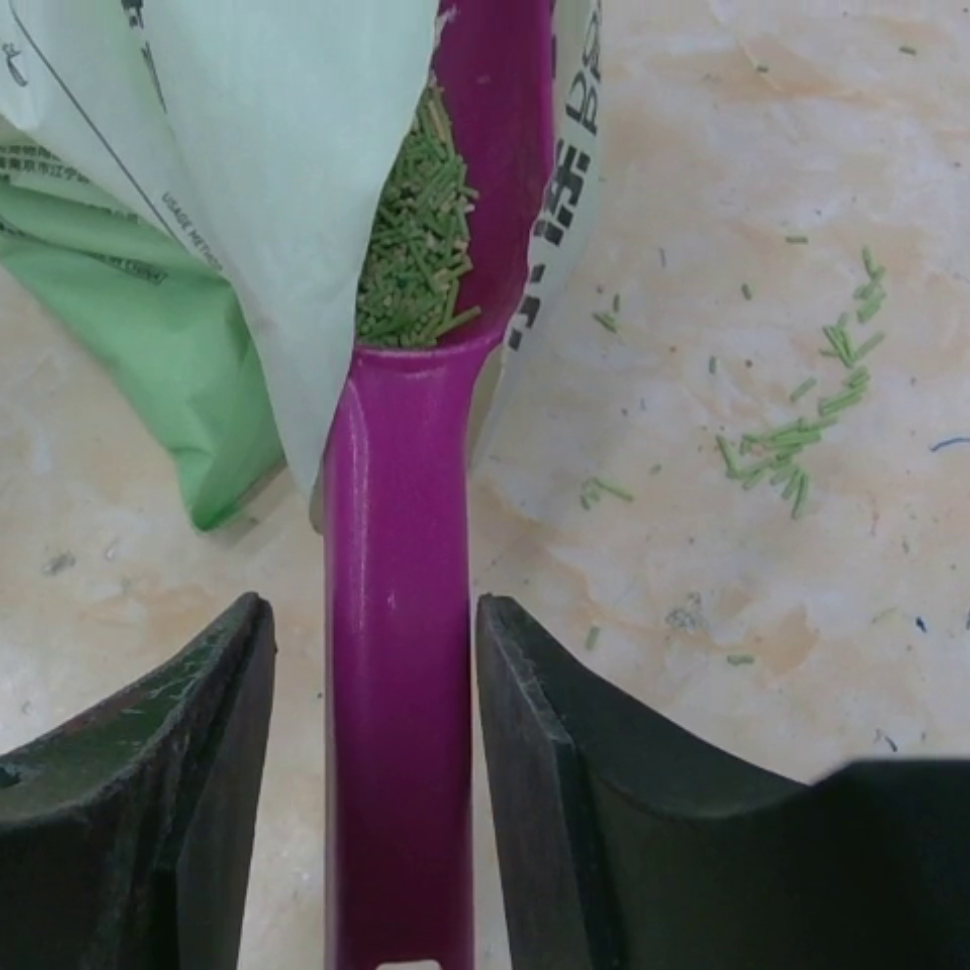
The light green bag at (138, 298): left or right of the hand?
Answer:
left
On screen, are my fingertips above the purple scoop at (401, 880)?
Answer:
yes
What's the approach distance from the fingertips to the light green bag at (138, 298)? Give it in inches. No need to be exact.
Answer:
4 in
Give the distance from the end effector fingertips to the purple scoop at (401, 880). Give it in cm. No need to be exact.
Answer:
4 cm
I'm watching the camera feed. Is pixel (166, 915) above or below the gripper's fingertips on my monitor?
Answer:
below
